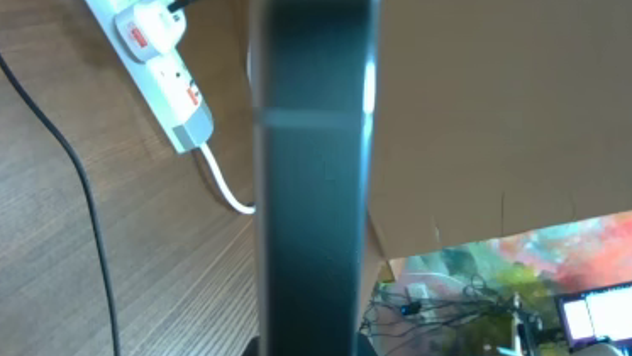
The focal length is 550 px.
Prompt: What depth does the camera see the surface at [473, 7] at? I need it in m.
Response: 0.805

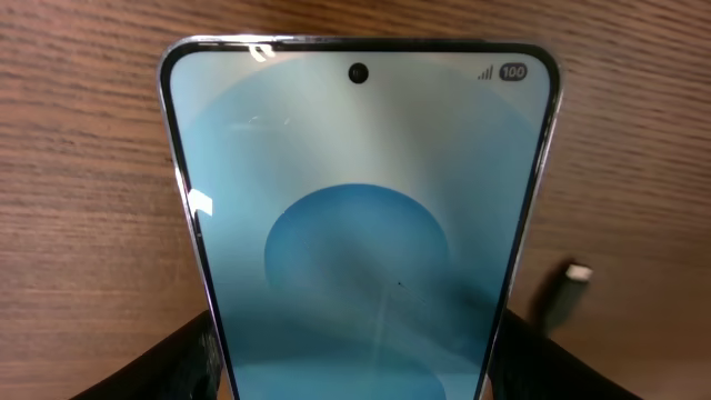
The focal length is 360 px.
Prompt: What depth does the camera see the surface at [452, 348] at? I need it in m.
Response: 0.087

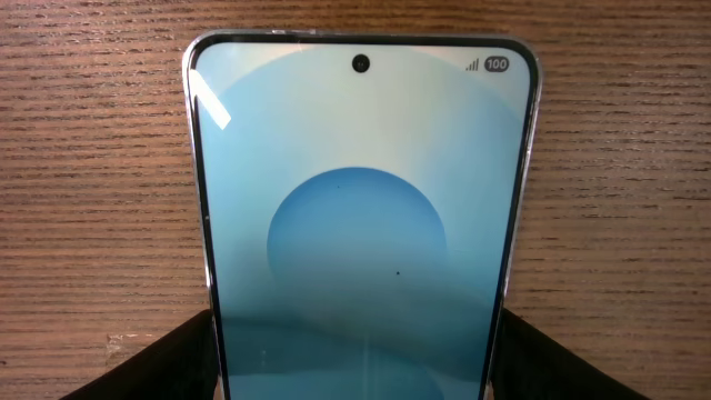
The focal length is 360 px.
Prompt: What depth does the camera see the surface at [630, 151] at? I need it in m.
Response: 0.083

